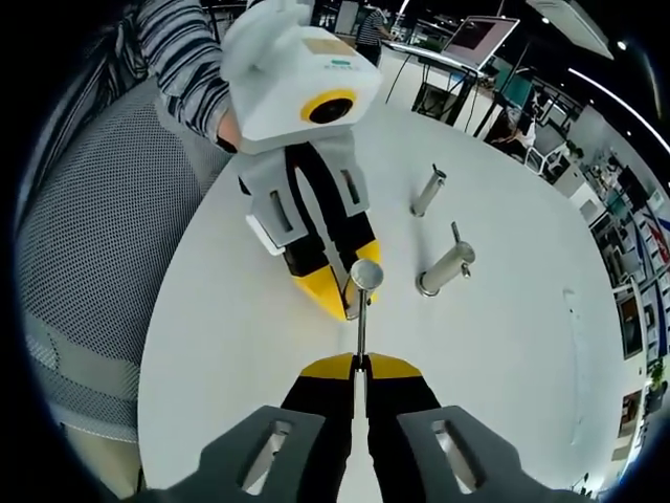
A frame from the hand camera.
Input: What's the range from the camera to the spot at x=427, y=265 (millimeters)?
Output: 218 mm
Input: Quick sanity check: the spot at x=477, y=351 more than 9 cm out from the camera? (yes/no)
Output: yes
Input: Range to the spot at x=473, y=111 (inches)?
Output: 54.7 in
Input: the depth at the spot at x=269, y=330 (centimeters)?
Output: 15.7 cm
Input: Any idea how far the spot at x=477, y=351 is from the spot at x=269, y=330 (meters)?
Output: 0.193 m
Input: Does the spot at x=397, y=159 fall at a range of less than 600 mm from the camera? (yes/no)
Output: yes
